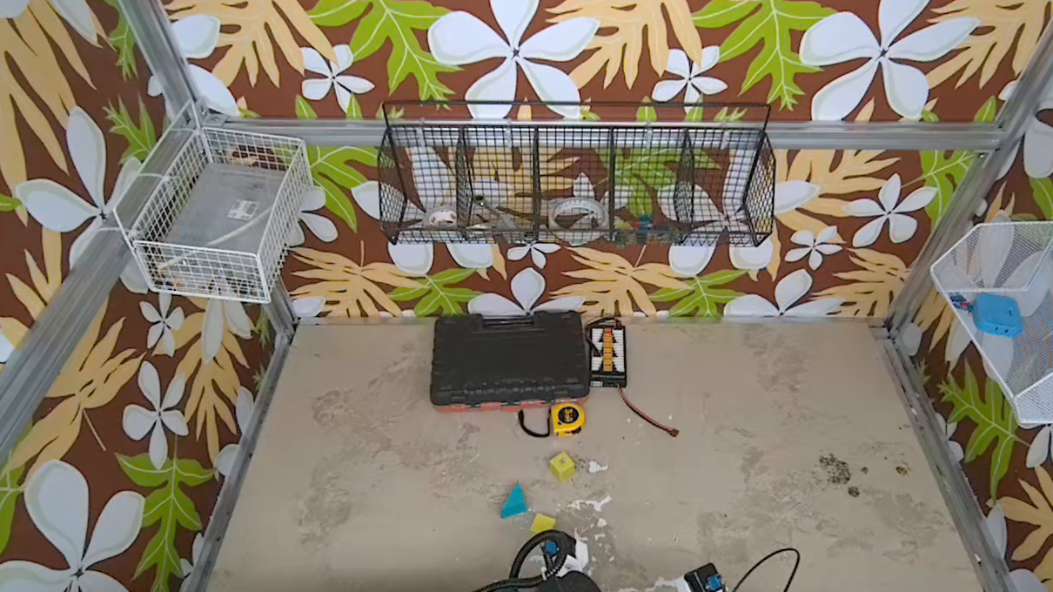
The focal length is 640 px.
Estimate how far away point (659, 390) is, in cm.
112.4
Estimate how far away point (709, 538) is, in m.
0.954
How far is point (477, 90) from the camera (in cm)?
91.0
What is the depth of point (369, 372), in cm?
116.7
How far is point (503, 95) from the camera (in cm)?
92.0
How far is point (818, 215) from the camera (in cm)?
107.7
